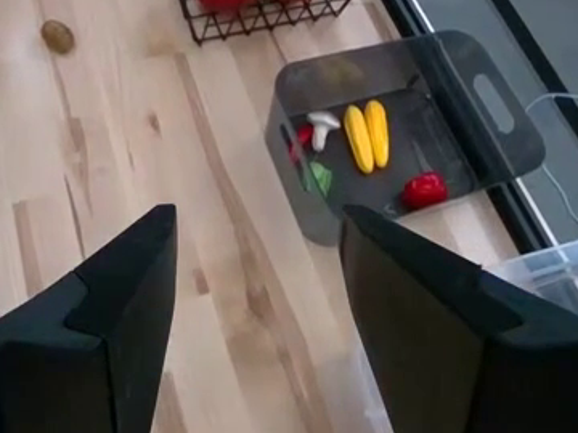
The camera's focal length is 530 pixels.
* **the small brown fruit at (58, 37) separation from fingertips:** 16.3 inches
